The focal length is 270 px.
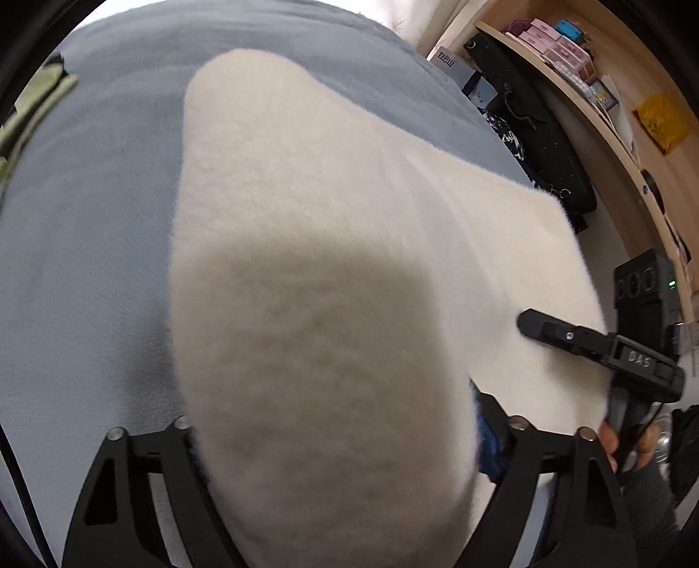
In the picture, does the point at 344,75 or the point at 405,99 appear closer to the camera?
the point at 344,75

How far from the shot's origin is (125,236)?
0.116m

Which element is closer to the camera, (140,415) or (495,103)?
(140,415)

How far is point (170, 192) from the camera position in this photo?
0.449 ft

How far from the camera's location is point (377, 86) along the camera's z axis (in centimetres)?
29.7

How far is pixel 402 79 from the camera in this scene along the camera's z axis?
0.347m

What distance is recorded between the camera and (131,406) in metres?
0.092

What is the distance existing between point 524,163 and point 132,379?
3.057 ft

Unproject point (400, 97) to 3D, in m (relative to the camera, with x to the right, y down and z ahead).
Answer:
(0.076, -0.291, 0.311)

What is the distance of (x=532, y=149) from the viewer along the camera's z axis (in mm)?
599

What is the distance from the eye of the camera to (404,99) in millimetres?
313

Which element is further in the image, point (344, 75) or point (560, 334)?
point (344, 75)

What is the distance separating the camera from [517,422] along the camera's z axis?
7.4cm

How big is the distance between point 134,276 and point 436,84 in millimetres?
618

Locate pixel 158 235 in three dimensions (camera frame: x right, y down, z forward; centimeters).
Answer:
(-11.1, -3.6, 12.6)

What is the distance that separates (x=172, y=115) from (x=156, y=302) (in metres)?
0.170

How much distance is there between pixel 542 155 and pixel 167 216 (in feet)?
2.969
